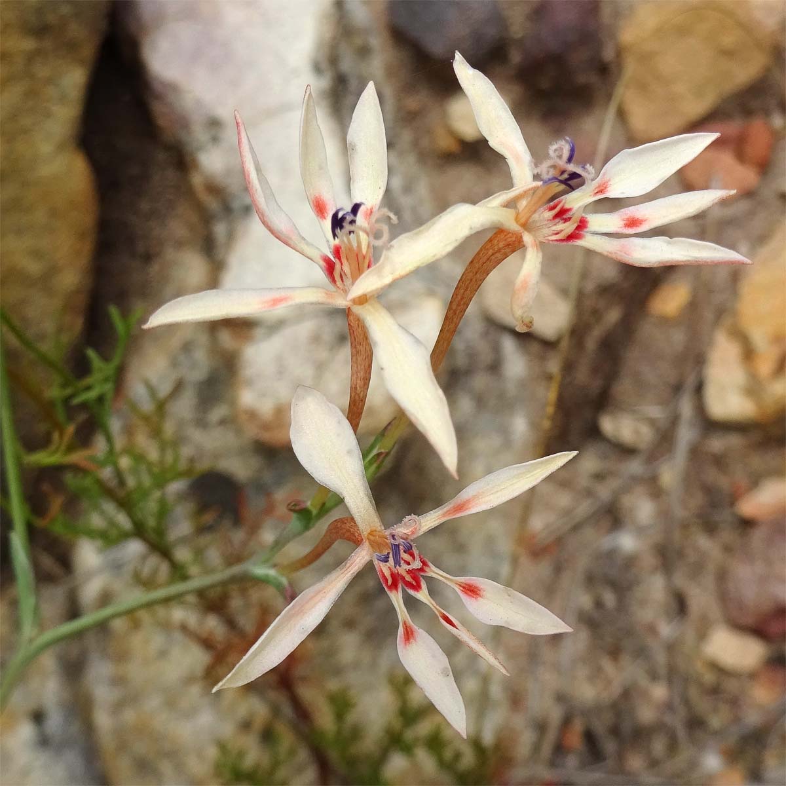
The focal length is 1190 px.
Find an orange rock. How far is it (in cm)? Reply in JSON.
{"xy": [719, 172], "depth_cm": 24.5}
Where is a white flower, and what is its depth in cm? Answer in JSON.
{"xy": [570, 205], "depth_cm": 13.7}
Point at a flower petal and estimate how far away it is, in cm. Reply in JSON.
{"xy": [239, 304], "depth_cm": 12.5}
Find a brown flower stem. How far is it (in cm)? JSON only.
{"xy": [472, 286], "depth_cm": 13.6}
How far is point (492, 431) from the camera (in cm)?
23.7
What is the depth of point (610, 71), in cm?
24.5
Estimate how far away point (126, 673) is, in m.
0.215
